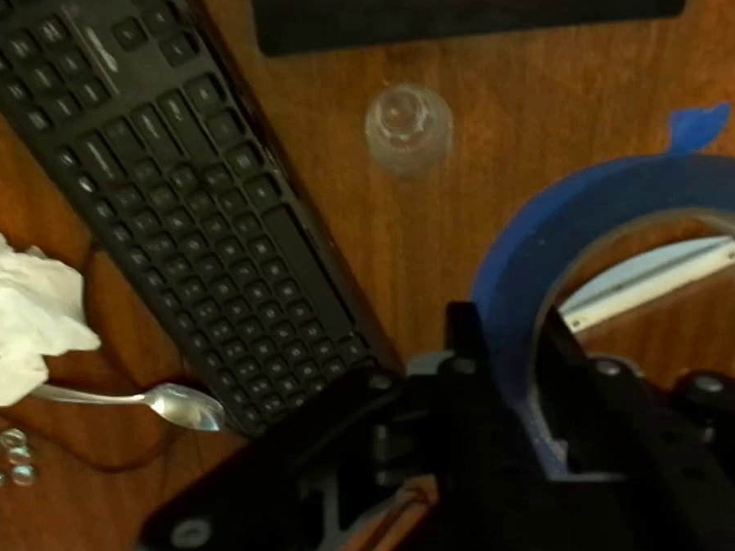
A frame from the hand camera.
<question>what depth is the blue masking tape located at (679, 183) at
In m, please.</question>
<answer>0.143 m or so.</answer>
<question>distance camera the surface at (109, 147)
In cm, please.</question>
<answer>38.1 cm or so.</answer>
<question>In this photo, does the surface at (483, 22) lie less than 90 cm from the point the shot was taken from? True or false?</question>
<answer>True.</answer>
